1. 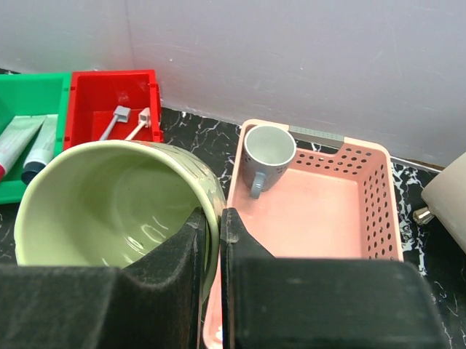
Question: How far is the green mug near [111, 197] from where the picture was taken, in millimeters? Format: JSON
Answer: {"value_mm": 179}

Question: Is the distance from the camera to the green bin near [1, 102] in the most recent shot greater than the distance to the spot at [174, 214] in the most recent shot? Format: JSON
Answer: {"value": true}

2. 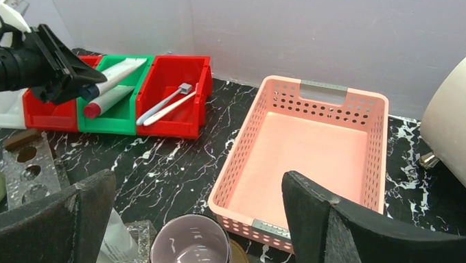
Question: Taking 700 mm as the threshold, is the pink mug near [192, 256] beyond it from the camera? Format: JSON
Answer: {"value": false}

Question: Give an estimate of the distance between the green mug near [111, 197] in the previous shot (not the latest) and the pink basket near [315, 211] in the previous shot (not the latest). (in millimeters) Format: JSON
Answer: {"value_mm": 351}

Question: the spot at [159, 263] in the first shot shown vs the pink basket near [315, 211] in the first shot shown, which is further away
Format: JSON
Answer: {"value": "pink basket near [315, 211] in the first shot shown"}

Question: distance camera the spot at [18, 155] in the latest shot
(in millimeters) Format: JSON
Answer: {"value_mm": 477}

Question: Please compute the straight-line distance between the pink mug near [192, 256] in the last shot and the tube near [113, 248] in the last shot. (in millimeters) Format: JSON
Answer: {"value_mm": 113}

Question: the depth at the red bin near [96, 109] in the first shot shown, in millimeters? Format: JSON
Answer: {"value_mm": 511}

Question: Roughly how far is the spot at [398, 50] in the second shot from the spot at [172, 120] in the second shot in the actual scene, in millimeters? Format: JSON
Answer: {"value_mm": 424}

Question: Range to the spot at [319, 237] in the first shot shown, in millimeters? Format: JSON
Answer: {"value_mm": 448}

